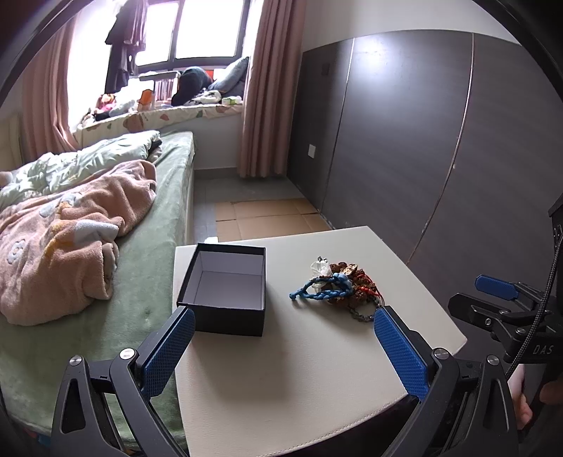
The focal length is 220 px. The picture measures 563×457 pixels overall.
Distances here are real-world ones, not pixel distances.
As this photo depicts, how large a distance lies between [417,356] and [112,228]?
1.493 feet

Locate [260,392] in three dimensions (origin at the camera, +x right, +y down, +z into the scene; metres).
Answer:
(-0.025, 0.164, 0.198)

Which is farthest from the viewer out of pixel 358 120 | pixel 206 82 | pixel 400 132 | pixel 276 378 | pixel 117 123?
pixel 206 82

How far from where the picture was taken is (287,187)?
1.713m

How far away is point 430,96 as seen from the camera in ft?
1.626

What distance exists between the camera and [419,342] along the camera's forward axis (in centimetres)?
7.0

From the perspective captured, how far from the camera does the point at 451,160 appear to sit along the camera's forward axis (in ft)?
1.659

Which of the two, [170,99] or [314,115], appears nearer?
[314,115]

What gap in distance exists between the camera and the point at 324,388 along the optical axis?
0.208 metres

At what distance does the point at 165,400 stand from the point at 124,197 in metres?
0.433

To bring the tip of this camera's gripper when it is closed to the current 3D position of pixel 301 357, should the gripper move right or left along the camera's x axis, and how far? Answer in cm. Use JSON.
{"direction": "right", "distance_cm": 2.3}

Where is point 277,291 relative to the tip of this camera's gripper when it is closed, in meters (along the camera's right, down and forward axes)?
(-0.009, 0.037, 0.194)

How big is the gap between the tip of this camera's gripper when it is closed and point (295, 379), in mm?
149

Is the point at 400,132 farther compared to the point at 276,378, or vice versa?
the point at 400,132

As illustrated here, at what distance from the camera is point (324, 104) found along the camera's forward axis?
1139mm

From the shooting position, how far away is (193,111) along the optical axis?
1311 millimetres

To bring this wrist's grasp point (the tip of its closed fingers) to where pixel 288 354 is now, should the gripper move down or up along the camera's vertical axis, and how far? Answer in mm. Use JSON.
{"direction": "down", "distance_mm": 101}

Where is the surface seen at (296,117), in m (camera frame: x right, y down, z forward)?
(0.105, -1.030, 1.535)

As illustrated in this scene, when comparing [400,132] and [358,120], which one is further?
[358,120]

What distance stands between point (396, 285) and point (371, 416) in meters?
0.242

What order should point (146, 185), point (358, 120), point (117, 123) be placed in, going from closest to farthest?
point (146, 185)
point (358, 120)
point (117, 123)

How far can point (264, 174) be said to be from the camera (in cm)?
169.0

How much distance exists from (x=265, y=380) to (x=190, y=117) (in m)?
1.725

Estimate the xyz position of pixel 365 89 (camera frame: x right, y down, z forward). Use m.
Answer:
(0.397, -0.753, 0.794)

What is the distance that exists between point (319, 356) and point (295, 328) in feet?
0.170

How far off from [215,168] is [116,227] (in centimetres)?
150.8

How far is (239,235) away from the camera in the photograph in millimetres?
1145
